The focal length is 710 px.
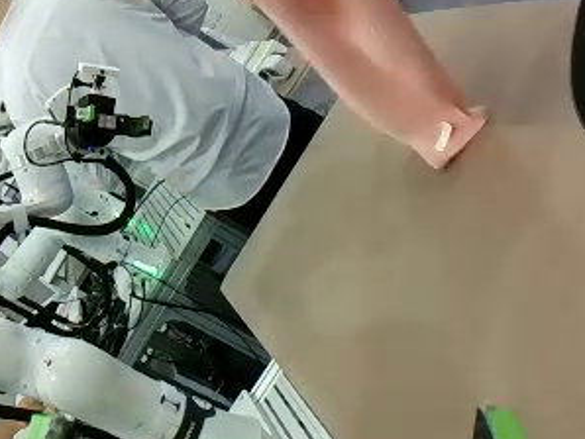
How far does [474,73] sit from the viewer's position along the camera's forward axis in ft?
3.047

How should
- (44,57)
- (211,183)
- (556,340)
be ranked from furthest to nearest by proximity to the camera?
(211,183) > (44,57) > (556,340)

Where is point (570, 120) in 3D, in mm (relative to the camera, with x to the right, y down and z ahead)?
(294, -105, 707)

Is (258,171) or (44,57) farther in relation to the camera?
(258,171)

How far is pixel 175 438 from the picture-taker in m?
1.058

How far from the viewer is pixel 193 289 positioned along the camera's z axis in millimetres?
2062

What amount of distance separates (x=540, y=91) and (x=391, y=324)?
12.50 inches

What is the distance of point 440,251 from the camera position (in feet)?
2.564

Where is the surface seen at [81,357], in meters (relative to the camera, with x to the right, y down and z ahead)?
(-0.289, 0.190, 0.933)

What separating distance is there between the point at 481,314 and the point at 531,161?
17.8 cm

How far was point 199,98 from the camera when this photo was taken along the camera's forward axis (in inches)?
63.54

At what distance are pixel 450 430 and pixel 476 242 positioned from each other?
0.214 m

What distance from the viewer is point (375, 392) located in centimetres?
74.2

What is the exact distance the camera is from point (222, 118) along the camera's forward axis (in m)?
1.659

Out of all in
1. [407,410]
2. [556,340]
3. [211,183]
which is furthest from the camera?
[211,183]

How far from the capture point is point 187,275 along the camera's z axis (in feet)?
6.417

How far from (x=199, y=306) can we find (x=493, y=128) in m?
1.404

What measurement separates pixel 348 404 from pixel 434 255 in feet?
0.632

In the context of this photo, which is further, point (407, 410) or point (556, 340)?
point (407, 410)

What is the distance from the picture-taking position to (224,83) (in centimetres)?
165.6

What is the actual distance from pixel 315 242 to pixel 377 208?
0.140 metres

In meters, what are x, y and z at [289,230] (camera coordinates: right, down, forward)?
(-0.005, 0.018, 1.162)
